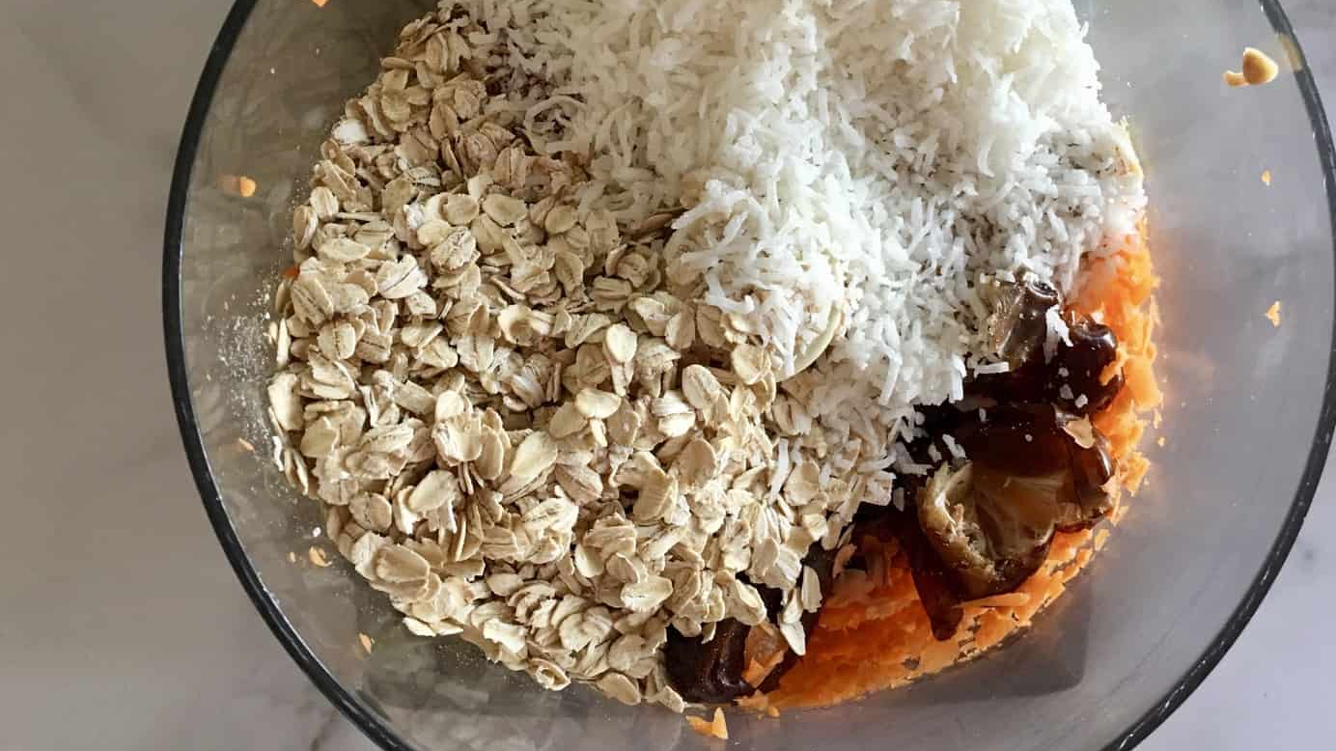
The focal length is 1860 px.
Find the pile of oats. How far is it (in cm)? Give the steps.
Pixel: (541, 390)
Edges: (337, 125), (800, 650)
Span in pixels = √((800 − 337)² + (650 − 125)²) = 700 px
True span ≈ 14.3 cm
Depth = focal length × true span ÷ span in pixels = 1860 × 14.3 ÷ 700 = 38.0 cm
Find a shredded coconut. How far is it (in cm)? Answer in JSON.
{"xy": [821, 97], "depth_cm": 38.8}
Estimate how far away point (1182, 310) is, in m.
0.409
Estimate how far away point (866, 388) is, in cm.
38.5
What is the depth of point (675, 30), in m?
0.387
